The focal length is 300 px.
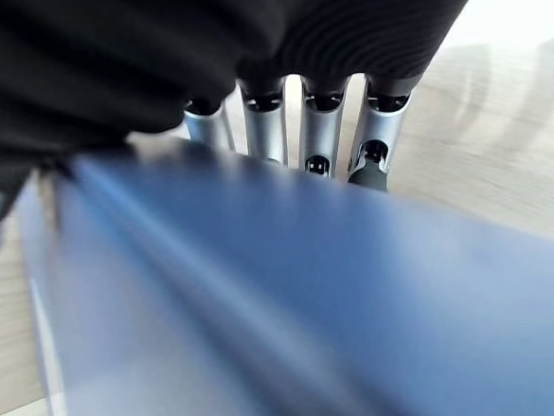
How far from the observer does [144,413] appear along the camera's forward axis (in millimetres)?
61

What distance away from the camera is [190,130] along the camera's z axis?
0.124 metres

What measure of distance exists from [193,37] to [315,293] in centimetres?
4.7

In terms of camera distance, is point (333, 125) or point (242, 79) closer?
point (242, 79)

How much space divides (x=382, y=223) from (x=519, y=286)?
0.088ft

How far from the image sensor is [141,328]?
4.9cm

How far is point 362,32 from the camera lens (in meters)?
0.069

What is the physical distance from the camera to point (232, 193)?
0.065m

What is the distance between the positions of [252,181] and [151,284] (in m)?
0.041

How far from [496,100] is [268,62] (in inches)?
5.47

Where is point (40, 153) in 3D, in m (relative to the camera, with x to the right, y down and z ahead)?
(-0.055, -0.013, 0.068)

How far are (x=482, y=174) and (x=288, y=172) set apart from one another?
0.401 ft

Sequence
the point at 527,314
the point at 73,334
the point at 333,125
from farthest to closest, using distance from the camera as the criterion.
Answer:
1. the point at 333,125
2. the point at 73,334
3. the point at 527,314

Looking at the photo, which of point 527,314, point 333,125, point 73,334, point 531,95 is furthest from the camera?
point 531,95

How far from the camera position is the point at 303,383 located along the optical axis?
1.21 inches

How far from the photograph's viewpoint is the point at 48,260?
0.097 metres

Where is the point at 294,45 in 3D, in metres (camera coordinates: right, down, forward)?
(0.004, -0.037, 0.071)

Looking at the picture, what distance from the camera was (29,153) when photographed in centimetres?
6.7

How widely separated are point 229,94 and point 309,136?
0.186 ft

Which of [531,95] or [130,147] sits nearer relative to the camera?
[130,147]

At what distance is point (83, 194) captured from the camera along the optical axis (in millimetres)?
61

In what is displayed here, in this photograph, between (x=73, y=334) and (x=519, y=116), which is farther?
(x=519, y=116)

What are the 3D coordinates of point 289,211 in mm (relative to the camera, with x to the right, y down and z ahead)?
(2, 1, 63)
